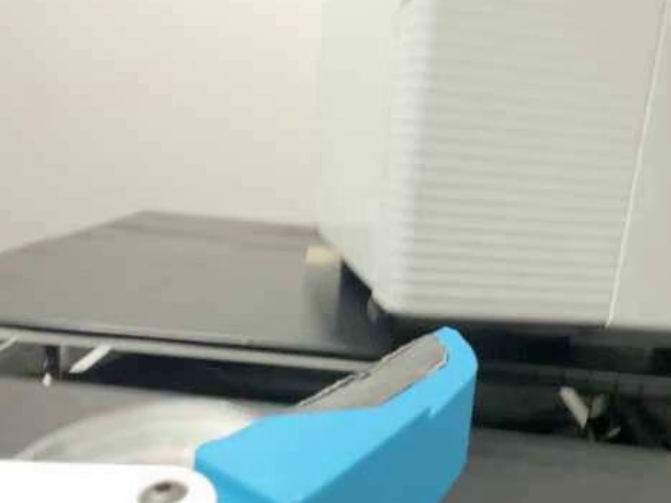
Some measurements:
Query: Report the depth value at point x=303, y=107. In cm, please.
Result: Along the camera's viewing axis, point x=303, y=107 is 114.8 cm out.
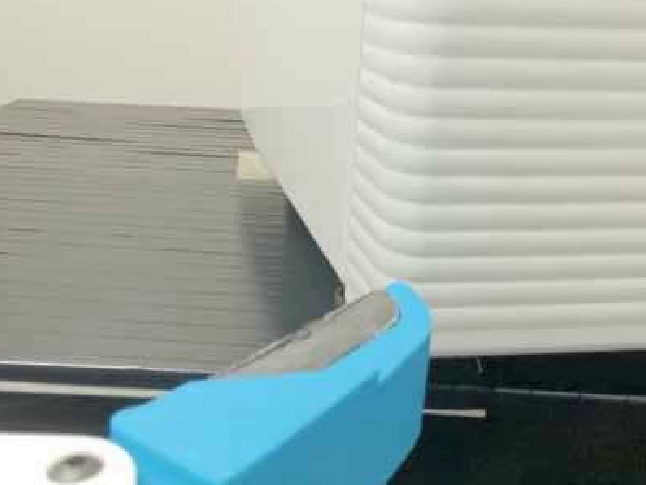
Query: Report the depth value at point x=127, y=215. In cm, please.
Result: Along the camera's viewing axis, point x=127, y=215 is 53.1 cm out.
